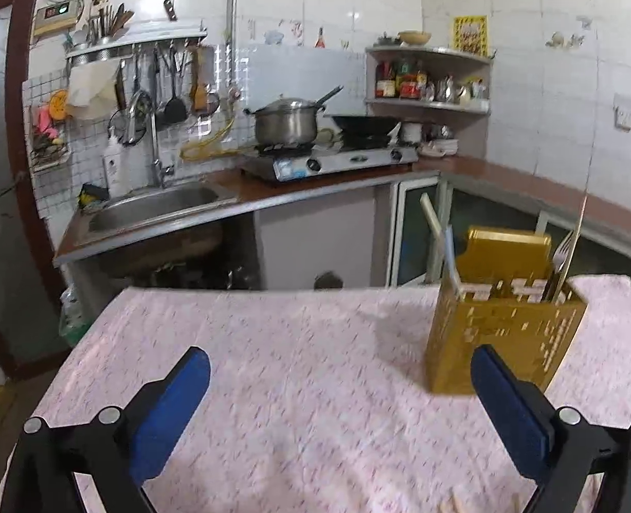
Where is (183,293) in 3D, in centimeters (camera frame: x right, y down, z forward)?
(-22.2, 6.0, 49.9)

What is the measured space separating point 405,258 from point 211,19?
4.708 ft

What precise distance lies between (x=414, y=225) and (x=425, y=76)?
90.6 cm

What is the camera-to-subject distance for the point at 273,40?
1255mm

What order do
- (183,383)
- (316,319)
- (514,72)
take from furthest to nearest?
(514,72) → (316,319) → (183,383)

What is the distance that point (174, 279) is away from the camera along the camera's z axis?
1141 mm

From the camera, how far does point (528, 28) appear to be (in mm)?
1105

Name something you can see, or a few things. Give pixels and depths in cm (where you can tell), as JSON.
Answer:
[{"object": "gold utensil holder", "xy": [502, 338], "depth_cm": 26.0}, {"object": "tall thin stick", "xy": [576, 241]}, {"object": "bench", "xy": [286, 370], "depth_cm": 34.8}]

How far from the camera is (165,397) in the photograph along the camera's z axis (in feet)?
0.250

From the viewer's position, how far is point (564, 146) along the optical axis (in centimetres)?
121.9

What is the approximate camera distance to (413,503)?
7.79 inches

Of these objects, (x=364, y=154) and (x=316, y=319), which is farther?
(x=364, y=154)

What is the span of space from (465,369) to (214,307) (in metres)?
0.357

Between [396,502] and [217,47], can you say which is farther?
[217,47]

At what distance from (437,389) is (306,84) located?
154.6 cm

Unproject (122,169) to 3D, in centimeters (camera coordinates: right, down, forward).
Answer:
(-79.0, -35.4, 108.9)

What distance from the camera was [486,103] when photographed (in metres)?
1.495

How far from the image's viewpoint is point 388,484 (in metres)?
0.219
